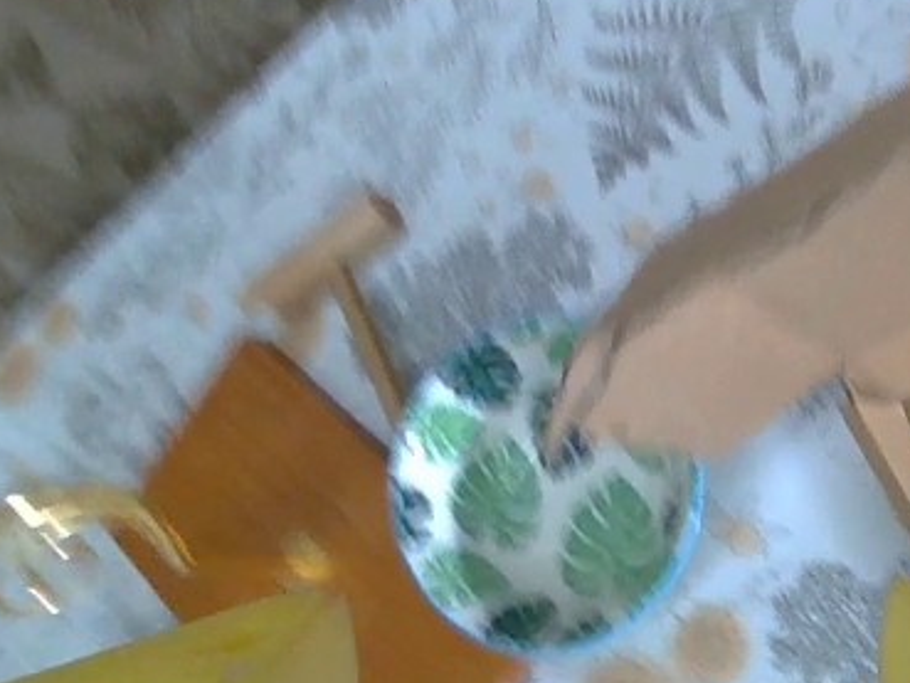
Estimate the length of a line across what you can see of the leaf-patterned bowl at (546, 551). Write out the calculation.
Actual span ≈ 12.2 cm
Opposite edges: (428, 375), (637, 618)
Span in pixels = √((637 − 428)² + (618 − 375)²) = 321 px
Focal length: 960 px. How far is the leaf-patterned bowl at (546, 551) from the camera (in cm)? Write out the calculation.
Depth = focal length × actual span / span in pixels = 960 × 12.2 / 321 = 36.5 cm
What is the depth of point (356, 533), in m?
0.413
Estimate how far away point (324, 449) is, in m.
0.431
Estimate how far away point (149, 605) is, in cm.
46.7
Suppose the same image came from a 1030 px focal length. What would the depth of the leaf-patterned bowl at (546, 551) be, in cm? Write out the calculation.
Depth = focal length × actual span / span in pixels = 1030 × 12.2 / 321 = 39.1 cm
